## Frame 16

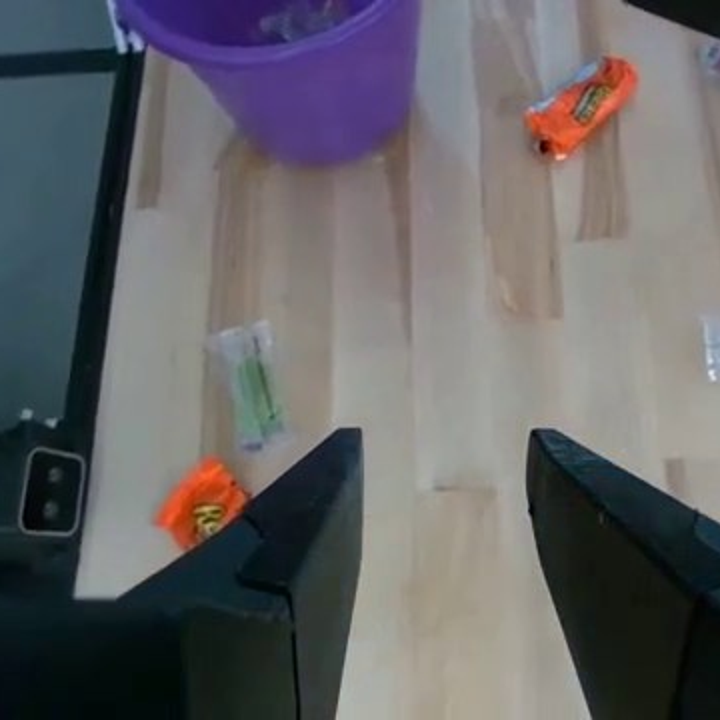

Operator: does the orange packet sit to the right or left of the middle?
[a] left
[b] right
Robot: b
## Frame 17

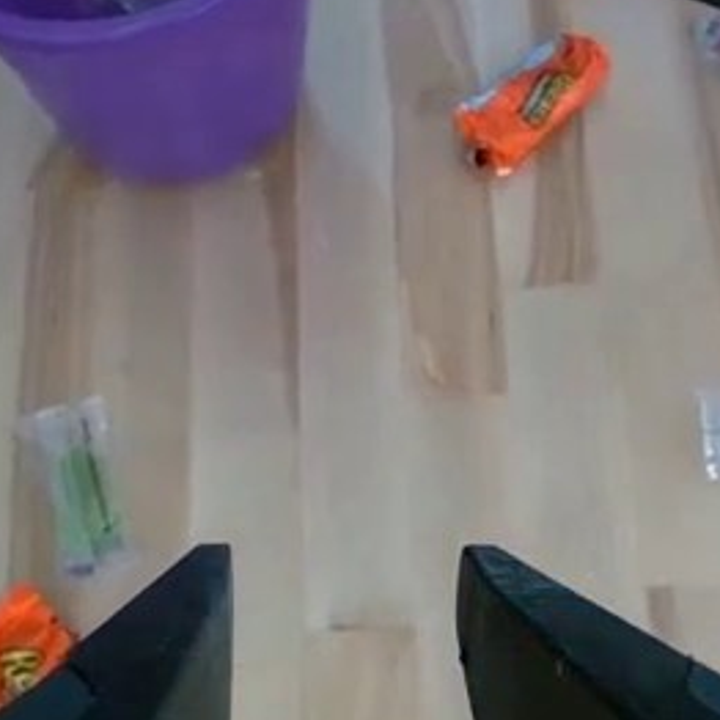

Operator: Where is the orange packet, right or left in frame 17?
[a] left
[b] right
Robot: b
